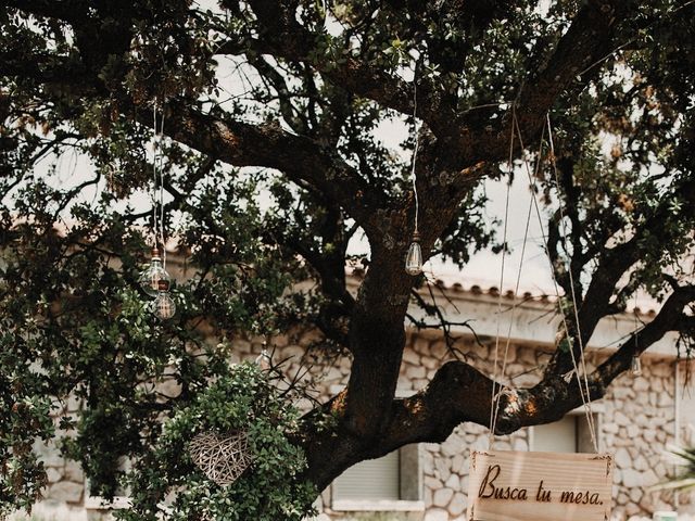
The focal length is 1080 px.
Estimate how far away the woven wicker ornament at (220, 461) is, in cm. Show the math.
Edge pixels: (190, 457), (251, 457)
True size ≈ 33.1 cm
Size in the image = 251 − 190 = 61 px
Distance = focal length × true size / size in the image = 1080 × 33.1 / 61 = 586.0 cm
